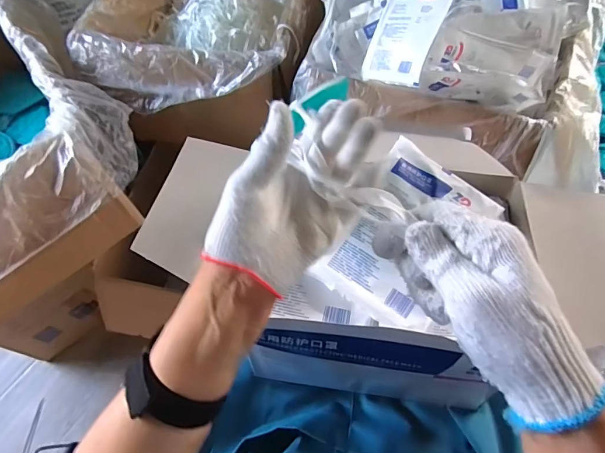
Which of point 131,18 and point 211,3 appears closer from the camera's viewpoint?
point 211,3

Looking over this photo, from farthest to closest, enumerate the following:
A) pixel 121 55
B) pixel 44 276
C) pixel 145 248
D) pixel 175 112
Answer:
pixel 175 112, pixel 121 55, pixel 44 276, pixel 145 248

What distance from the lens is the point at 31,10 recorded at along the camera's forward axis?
937mm

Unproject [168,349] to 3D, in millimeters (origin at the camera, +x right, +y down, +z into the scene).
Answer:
(-90, 83, 279)

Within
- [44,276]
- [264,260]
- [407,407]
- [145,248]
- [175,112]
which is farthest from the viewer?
[175,112]

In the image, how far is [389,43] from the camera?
0.64 m

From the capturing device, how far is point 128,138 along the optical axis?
716mm

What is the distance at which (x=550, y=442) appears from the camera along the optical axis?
0.24m

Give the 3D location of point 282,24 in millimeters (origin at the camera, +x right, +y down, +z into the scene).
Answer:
(-38, -397, 795)

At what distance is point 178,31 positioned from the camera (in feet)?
3.01

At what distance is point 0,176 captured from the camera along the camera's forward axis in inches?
24.08

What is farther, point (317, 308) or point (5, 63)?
point (5, 63)

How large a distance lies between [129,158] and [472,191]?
1.810ft

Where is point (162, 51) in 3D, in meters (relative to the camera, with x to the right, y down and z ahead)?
(-0.263, -0.329, 0.767)

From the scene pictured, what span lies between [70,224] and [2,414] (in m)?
0.70

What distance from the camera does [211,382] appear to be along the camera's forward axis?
0.896 feet

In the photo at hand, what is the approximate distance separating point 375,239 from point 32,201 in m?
0.58

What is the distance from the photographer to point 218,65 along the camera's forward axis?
0.76m

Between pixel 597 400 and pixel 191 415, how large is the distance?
24.8cm

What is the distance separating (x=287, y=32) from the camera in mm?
779

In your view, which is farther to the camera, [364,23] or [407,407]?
[364,23]

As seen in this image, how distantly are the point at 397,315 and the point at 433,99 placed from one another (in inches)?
17.39

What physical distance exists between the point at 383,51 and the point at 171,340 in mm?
558
